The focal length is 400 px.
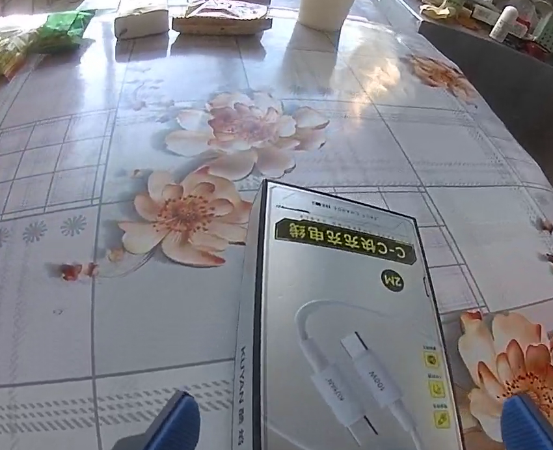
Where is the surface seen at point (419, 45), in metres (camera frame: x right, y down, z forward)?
(0.170, -0.236, 0.452)

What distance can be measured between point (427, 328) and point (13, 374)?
0.180m

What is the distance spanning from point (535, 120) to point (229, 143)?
3.678 ft

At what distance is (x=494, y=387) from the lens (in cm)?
16.4

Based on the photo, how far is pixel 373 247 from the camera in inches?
6.41

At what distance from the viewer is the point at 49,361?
0.150m

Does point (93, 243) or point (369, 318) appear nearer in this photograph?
point (369, 318)

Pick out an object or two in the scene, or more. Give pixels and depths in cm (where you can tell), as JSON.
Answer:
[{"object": "cable box", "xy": [361, 427]}, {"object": "bench", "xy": [19, 277], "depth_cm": 17.5}]

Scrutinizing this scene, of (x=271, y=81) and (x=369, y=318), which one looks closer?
(x=369, y=318)

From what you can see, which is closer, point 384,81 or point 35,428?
point 35,428

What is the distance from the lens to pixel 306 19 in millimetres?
416

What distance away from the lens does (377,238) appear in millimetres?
167

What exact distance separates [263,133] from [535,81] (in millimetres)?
1000

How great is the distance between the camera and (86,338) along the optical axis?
16.0 centimetres

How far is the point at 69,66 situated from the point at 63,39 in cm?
4.2

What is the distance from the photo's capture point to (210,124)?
0.883ft

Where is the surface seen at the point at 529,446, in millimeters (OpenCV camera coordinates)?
(61, 53, 72)

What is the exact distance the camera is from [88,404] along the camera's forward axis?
0.141 meters
